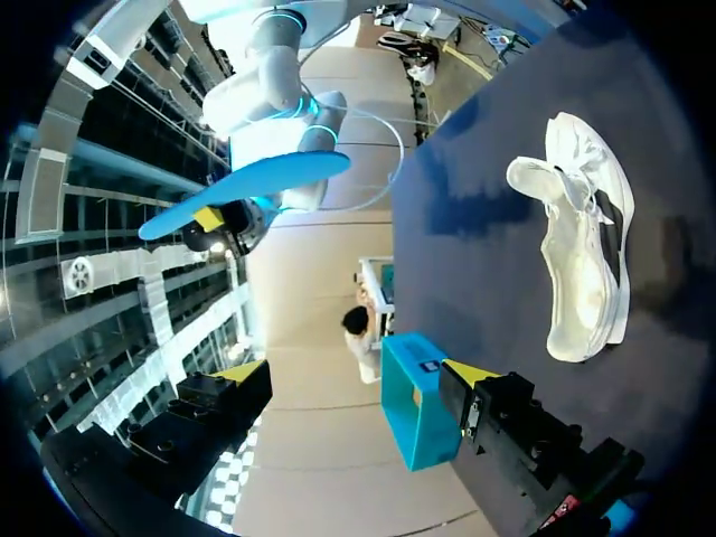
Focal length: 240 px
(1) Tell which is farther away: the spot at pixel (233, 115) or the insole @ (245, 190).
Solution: The spot at pixel (233, 115).
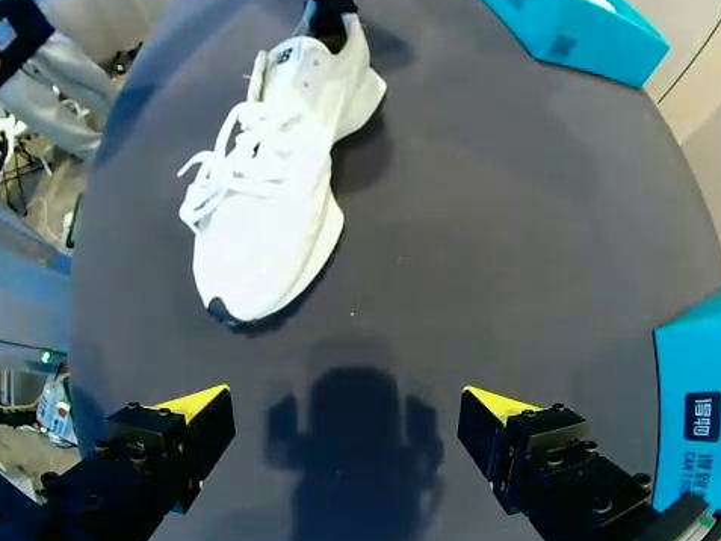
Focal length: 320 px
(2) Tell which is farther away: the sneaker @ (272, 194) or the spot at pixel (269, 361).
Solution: The spot at pixel (269, 361).
